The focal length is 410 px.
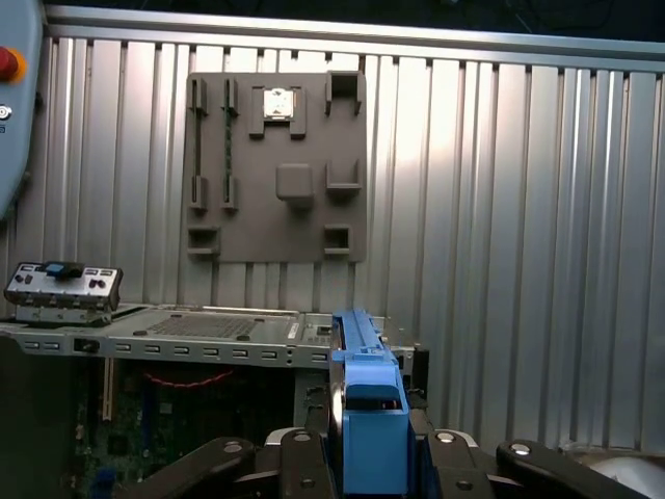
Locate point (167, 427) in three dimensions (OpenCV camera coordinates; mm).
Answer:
(-186, 196, 461)

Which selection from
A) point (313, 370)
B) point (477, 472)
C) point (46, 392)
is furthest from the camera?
point (46, 392)

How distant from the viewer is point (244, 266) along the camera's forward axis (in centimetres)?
47.7

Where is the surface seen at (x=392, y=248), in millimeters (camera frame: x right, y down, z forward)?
(70, -7, 482)

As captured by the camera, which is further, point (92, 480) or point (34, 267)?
point (92, 480)

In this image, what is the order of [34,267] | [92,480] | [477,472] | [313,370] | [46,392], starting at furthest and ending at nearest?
[92,480] > [46,392] > [34,267] > [313,370] > [477,472]

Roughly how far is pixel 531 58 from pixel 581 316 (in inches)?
12.28

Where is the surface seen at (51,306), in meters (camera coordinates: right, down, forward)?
(-0.242, 0.044, 0.350)

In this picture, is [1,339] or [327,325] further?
[327,325]

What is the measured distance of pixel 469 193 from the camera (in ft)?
1.59

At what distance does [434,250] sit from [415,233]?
1.20 inches

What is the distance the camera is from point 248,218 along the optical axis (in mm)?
472

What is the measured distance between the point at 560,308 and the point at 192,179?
451 millimetres

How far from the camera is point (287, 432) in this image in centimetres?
11.7

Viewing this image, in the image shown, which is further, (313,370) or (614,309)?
(614,309)

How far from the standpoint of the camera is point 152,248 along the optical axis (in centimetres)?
47.8

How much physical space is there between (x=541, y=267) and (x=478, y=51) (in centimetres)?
26.6

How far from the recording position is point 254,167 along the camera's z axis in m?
0.47

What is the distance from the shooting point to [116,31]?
0.47 m

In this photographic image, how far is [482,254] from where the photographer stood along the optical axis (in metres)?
0.48

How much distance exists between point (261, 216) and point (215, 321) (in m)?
0.14

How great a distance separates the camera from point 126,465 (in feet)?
1.51
